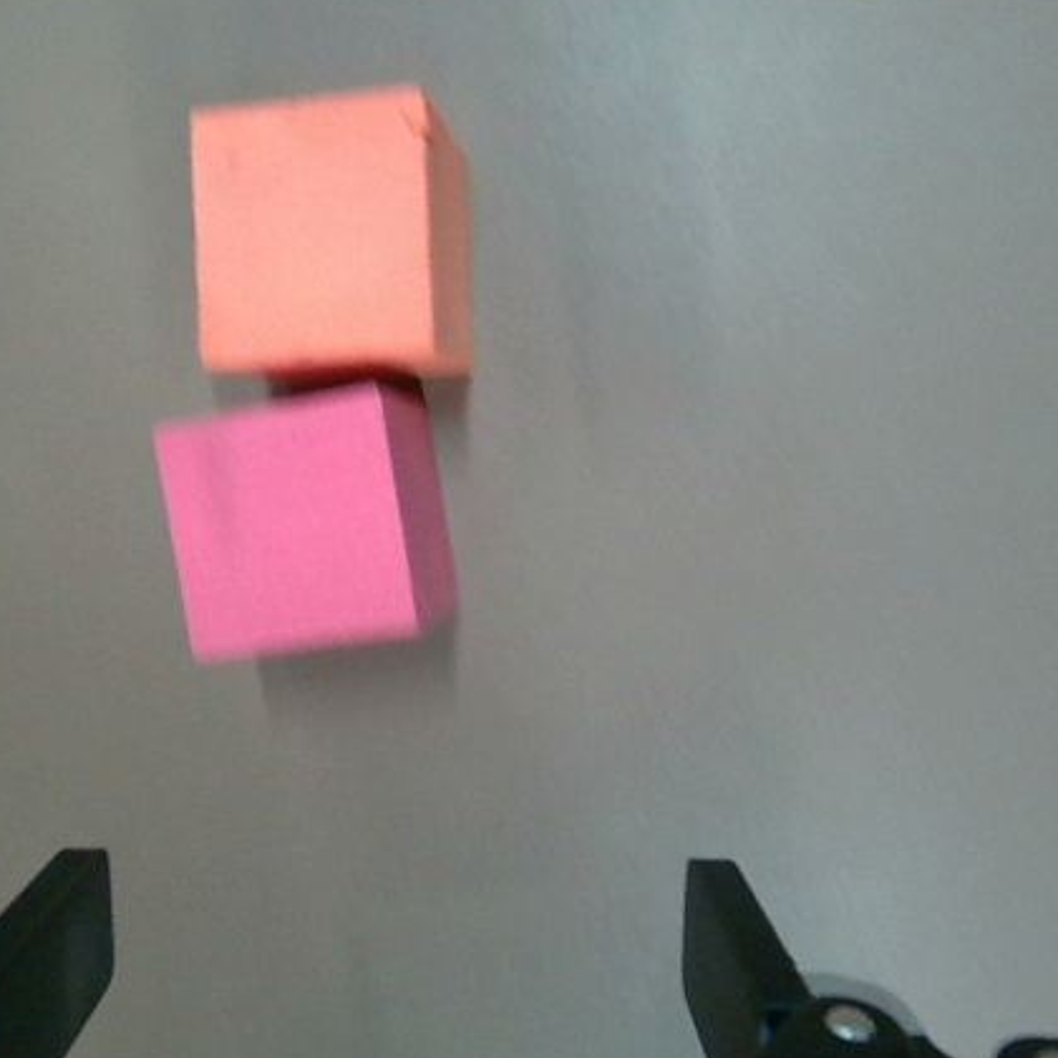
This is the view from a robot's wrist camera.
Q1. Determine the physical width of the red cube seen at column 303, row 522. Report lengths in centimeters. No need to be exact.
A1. 7 centimeters

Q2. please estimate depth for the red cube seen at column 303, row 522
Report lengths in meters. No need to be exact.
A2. 0.24 meters

